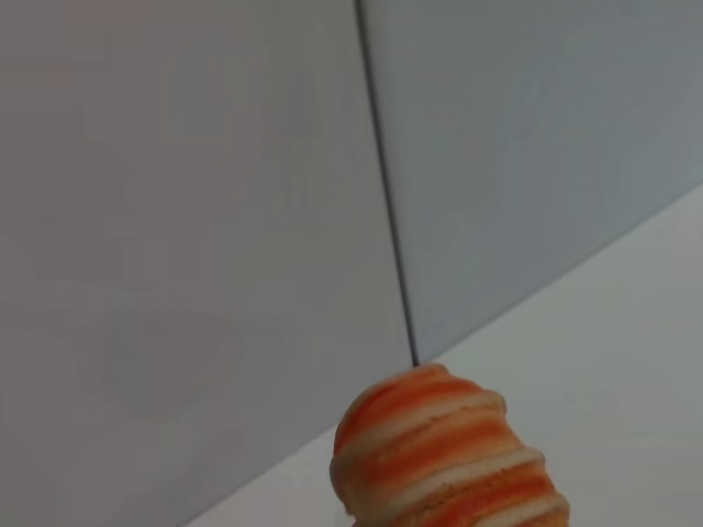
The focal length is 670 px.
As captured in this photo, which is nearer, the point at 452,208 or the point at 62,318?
the point at 62,318

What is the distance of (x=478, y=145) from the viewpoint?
1.198 feet

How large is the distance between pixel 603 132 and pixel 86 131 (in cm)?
30.6

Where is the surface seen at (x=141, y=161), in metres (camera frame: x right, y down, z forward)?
(-0.082, -0.042, 0.272)

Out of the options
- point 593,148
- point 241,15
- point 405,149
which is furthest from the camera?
point 593,148

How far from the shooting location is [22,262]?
0.893 ft

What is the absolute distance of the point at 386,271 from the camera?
14.97 inches

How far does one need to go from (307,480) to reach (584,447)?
159 millimetres

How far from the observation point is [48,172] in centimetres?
25.8

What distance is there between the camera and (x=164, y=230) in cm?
29.3

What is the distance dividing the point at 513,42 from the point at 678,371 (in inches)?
8.44

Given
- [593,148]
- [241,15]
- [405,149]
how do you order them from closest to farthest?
1. [241,15]
2. [405,149]
3. [593,148]

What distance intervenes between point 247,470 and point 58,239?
190 millimetres

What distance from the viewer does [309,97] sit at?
0.295 meters

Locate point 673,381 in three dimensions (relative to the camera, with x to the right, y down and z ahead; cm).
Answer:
(19.1, 6.7, 39.2)

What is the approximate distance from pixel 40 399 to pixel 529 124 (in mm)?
289

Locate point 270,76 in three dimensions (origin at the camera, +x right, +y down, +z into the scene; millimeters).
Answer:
(-31, -80, 280)

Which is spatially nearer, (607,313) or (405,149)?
(405,149)

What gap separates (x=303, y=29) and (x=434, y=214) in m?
0.138

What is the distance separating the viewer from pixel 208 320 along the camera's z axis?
0.330 metres

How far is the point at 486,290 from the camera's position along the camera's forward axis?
17.25 inches

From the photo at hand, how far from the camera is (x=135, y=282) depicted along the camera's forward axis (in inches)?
11.80

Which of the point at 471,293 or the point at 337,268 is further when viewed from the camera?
the point at 471,293
